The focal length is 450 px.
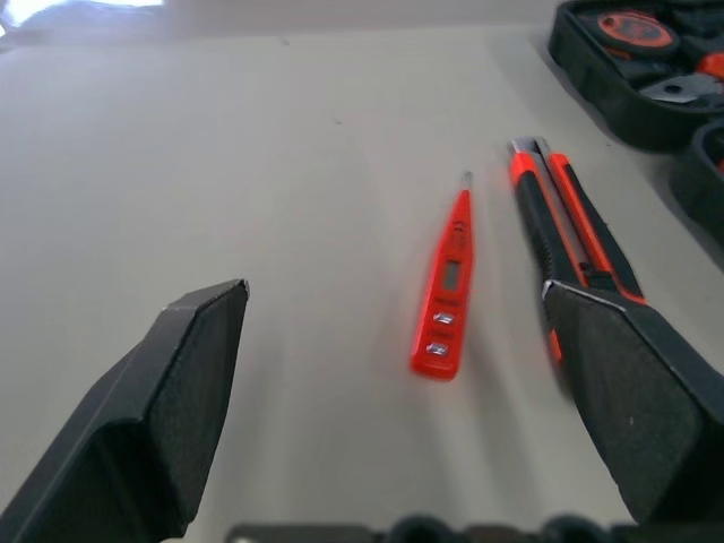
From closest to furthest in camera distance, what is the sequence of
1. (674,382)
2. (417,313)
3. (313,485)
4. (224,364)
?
(674,382), (224,364), (313,485), (417,313)

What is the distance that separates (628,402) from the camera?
72 mm

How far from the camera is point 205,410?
0.076 metres

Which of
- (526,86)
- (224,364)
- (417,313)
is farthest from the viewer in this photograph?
(526,86)

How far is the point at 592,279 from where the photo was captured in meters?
0.158

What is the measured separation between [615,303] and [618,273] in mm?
94

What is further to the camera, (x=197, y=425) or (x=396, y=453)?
(x=396, y=453)

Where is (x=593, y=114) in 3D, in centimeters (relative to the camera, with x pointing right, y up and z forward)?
(12.7, 8.6, 24.3)

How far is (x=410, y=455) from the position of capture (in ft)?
0.426

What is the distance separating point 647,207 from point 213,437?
203 millimetres

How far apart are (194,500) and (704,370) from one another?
0.260ft

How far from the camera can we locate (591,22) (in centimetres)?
26.3

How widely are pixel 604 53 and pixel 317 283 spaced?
20.4cm

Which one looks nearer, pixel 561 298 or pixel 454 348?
pixel 561 298

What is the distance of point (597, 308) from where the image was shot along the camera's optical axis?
0.272 feet

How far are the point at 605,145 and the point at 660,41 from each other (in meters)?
0.078

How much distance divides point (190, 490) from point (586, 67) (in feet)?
0.901

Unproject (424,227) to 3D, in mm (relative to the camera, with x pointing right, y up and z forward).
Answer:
(25, 18, 182)

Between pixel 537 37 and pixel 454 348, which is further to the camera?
pixel 537 37

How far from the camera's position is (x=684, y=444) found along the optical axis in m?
0.060

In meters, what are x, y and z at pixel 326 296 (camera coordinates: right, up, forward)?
(-0.013, -0.009, 0.161)

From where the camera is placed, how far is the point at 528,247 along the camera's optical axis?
18.0 cm

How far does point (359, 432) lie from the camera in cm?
13.3
